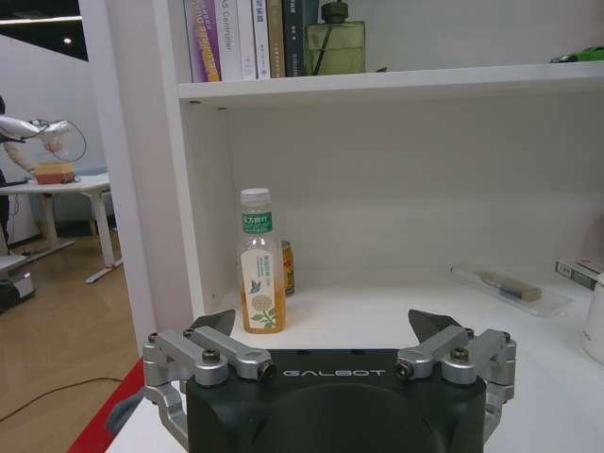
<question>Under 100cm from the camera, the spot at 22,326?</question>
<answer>no</answer>
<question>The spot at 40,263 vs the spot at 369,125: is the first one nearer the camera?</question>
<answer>no</answer>
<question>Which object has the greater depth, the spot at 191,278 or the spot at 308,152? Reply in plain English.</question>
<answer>Probably the spot at 308,152.</answer>
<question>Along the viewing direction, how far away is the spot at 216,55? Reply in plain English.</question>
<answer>It's roughly 51.8cm from the lens.</answer>
